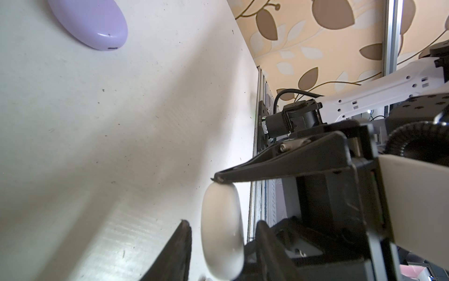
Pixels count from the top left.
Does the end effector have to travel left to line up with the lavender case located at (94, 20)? yes
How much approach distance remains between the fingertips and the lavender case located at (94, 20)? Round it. 3 in from the fingertips.
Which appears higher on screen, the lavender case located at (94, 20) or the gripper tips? The lavender case located at (94, 20) is higher in the frame.
